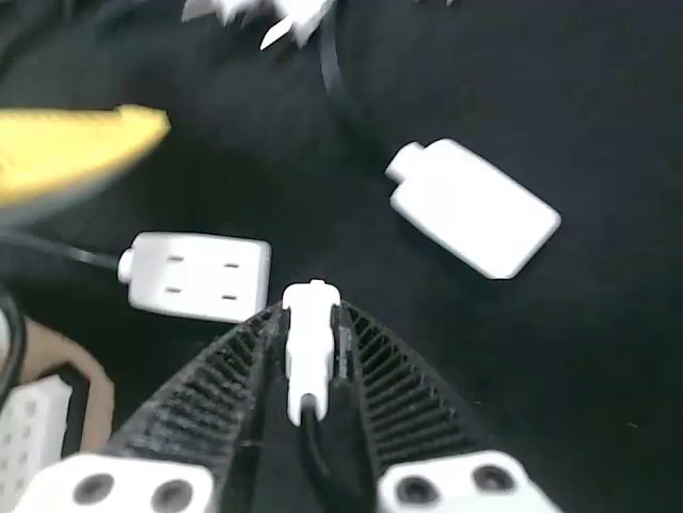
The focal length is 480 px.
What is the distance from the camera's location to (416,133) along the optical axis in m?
0.187

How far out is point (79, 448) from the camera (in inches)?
7.82

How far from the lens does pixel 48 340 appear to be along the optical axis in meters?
0.204

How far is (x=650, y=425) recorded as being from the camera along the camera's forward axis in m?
0.183

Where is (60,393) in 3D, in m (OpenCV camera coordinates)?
(-0.110, 0.057, 0.194)

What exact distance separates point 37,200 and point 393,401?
99mm

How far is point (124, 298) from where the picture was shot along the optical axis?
20.1 cm

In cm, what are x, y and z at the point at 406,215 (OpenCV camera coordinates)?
(2.8, -1.3, 18.8)

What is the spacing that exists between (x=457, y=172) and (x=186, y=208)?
107mm

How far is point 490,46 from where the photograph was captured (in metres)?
0.183

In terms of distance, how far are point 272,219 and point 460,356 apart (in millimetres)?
91

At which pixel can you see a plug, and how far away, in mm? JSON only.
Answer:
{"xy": [312, 359], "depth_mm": 119}

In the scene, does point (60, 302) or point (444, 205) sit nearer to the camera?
point (444, 205)

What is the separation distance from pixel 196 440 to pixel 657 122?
189mm

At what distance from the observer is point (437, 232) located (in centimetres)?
17.3

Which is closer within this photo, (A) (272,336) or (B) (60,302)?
(A) (272,336)

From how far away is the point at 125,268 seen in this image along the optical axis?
0.616ft
